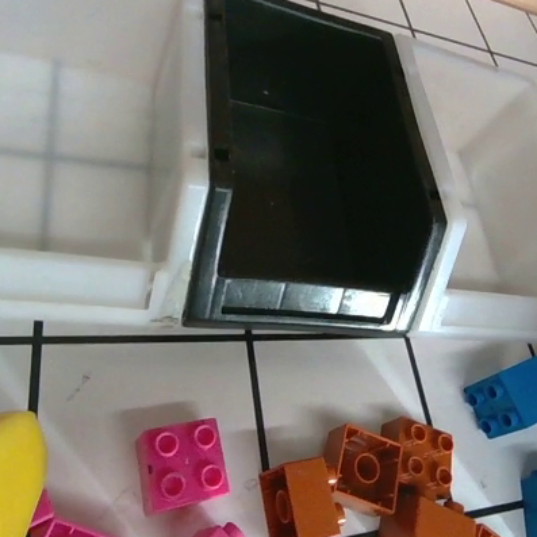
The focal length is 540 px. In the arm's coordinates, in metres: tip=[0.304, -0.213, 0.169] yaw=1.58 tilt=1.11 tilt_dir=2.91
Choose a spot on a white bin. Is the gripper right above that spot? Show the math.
White bin: pixel (31, 160)
Where the gripper would land: (133, 528)
Error right in the image ≈ -0.080 m
Error up in the image ≈ 0.165 m
Image right, in the arm's axes = (cos(yaw), sin(yaw)) = (cos(1.58), sin(1.58)) = (-0.009, 1.000)
Image up, in the arm's axes = (-sin(yaw), cos(yaw)) = (-1.000, -0.009)
Move = error right × image right + error up × image up = -0.080 × (-0.009, 1.000) + 0.165 × (-1.000, -0.009) = (-0.164, -0.081) m
New position = tip + move = (0.304, -0.213) + (-0.164, -0.081) = (0.140, -0.294) m
Length of the move = √((-0.164)² + (-0.081)²) = 0.183 m
Lined up (within 0.02 m)? 0.183 ≥ 0.02, so no
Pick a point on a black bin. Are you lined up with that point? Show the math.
Black bin: pixel (322, 173)
Where the gripper would land: (133, 528)
Error right in the image ≈ 0.086 m
Error up in the image ≈ 0.211 m
Image right, in the arm's axes = (cos(yaw), sin(yaw)) = (cos(1.58), sin(1.58)) = (-0.009, 1.000)
Image up, in the arm's axes = (-sin(yaw), cos(yaw)) = (-1.000, -0.009)
Move = error right × image right + error up × image up = 0.086 × (-0.009, 1.000) + 0.211 × (-1.000, -0.009) = (-0.212, 0.084) m
New position = tip + move = (0.304, -0.213) + (-0.212, 0.084) = (0.092, -0.129) m
Length of the move = √((-0.212)² + 0.084²) = 0.228 m
Lined up (within 0.02 m)? 0.228 ≥ 0.02, so no
